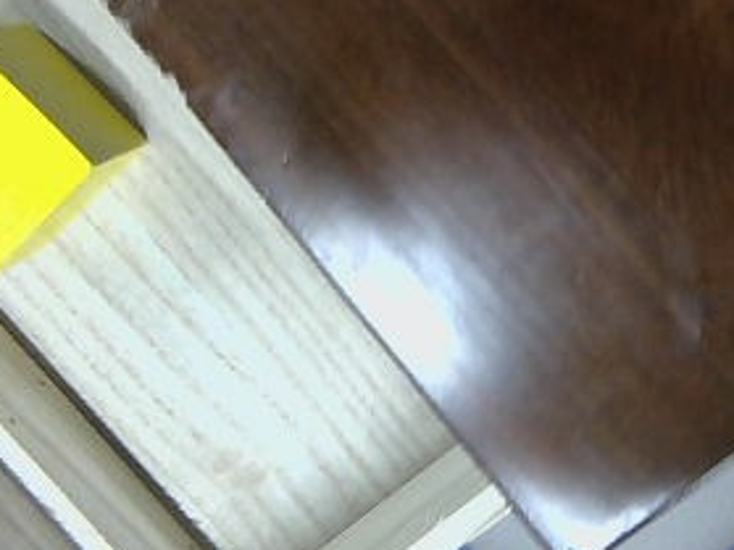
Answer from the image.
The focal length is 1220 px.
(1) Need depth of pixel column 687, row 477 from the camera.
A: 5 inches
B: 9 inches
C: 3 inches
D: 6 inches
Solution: B
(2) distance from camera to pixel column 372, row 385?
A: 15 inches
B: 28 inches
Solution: A
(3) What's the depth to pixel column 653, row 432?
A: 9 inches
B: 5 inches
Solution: A
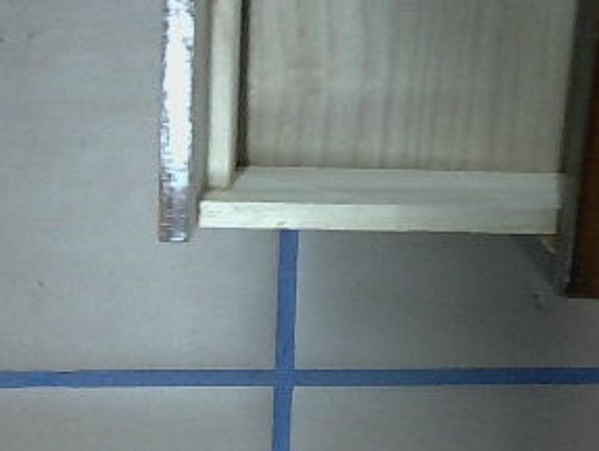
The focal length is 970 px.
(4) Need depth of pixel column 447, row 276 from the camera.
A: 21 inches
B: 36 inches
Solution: A
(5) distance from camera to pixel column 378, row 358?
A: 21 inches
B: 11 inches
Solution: A
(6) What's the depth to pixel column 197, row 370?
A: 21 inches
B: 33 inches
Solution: A
